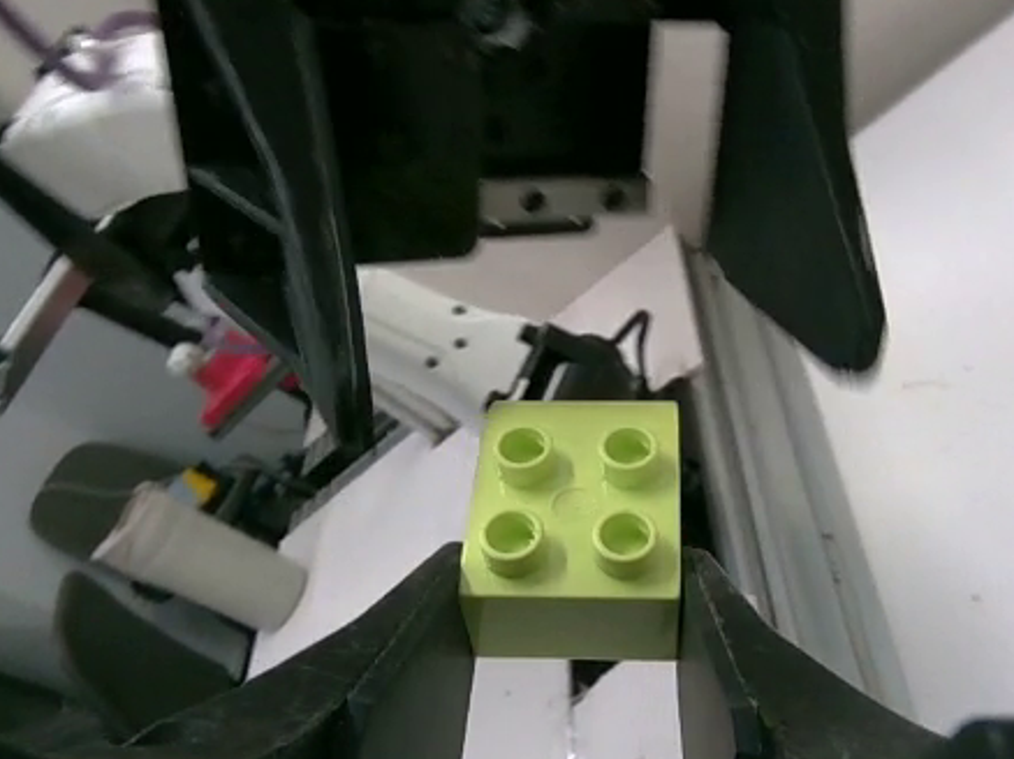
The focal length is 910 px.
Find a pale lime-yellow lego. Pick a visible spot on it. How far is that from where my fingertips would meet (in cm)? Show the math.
Where the fingertips would meet: pixel (575, 566), depth ≈ 14.9 cm
Pale lime-yellow lego: pixel (572, 554), depth ≈ 13.1 cm
Ahead = object depth − fingertip depth = 13.1 − 14.9 = -1.8 cm
Right of the fingertips ≈ 0.0 cm
Down from the fingertips ≈ -0.4 cm
Total distance = √(ahead² + right² + down²) = √((-1.8)² + 0.0² + (-0.4)²) = 1.8 cm
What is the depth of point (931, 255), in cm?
56.3
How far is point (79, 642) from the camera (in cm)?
173.2
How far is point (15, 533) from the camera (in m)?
2.571
